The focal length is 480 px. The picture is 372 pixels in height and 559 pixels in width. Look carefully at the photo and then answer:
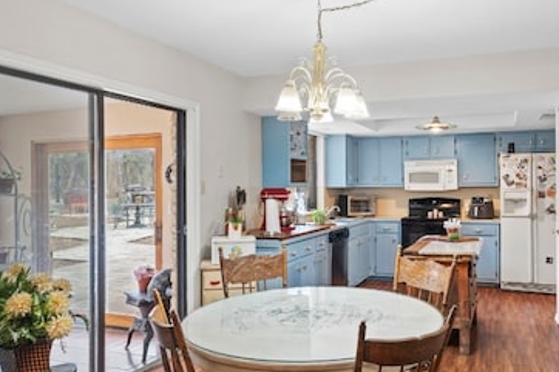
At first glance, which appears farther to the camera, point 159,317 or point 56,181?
point 56,181

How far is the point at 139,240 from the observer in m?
4.74

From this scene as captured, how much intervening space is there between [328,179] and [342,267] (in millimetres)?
1712

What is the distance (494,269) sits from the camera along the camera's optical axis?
5978 millimetres

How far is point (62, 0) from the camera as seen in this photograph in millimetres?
2919

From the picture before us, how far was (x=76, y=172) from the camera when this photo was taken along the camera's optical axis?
327 centimetres

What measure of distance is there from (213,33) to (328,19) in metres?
0.85

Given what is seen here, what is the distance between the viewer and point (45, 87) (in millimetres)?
3028

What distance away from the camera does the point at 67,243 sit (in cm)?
326

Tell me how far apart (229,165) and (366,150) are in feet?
10.5

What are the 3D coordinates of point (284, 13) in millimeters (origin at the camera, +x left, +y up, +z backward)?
(-48, 1066, -2979)

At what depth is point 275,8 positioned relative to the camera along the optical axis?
291 centimetres

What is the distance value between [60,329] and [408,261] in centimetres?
183

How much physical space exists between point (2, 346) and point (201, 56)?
252 cm

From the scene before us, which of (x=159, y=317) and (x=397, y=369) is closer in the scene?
(x=397, y=369)

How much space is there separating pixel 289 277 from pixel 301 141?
1698mm

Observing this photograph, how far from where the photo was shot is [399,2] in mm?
2737

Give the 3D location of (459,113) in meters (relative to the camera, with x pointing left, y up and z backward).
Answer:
(-1.96, 0.79, -4.98)

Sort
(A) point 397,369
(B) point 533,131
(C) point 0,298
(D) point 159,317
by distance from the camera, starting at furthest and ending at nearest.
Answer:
(B) point 533,131 → (C) point 0,298 → (D) point 159,317 → (A) point 397,369

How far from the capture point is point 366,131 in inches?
265

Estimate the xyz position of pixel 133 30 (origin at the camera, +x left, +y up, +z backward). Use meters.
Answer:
(0.97, 1.06, -3.42)

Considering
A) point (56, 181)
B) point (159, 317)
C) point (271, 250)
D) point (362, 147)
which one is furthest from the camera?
point (362, 147)

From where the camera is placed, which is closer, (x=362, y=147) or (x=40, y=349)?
(x=40, y=349)
